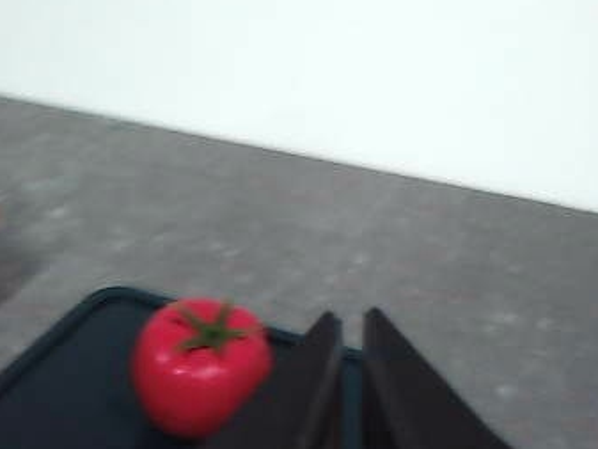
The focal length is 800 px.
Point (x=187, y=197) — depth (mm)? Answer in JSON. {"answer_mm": 750}
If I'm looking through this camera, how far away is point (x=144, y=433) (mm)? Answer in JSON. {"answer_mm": 496}
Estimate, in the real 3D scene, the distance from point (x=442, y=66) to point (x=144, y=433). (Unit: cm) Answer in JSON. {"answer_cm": 42.8}
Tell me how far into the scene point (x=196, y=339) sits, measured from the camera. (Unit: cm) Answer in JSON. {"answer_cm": 46.9}
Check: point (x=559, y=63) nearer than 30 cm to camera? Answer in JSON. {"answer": false}
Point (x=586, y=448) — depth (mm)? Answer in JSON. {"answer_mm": 494}
